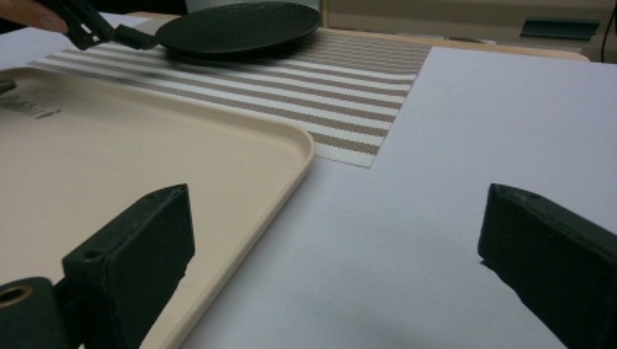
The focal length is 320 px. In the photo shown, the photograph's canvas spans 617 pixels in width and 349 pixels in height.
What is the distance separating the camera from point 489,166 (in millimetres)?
205

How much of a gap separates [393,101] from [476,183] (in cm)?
11.1

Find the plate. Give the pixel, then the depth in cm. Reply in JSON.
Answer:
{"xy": [240, 26], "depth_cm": 42.7}

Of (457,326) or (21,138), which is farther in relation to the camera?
(21,138)

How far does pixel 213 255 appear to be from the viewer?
0.523 feet

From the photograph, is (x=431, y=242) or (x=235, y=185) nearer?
(x=431, y=242)

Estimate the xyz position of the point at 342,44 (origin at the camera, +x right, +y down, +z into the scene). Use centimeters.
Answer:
(4.3, -16.1, 39.0)

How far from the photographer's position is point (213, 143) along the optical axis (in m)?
0.233

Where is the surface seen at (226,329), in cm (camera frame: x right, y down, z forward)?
(-3.4, 6.5, 13.2)

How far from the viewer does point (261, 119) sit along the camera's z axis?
236 mm

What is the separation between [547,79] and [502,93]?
0.194 ft

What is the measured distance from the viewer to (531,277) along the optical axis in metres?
0.075

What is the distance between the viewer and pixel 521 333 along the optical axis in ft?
0.417

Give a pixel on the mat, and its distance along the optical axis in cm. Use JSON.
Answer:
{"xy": [342, 95], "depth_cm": 28.7}

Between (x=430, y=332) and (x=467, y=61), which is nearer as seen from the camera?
(x=430, y=332)

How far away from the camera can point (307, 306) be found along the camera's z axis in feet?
0.457

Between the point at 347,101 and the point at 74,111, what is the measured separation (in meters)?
0.244

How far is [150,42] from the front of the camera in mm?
335

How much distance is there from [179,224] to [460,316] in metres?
0.120
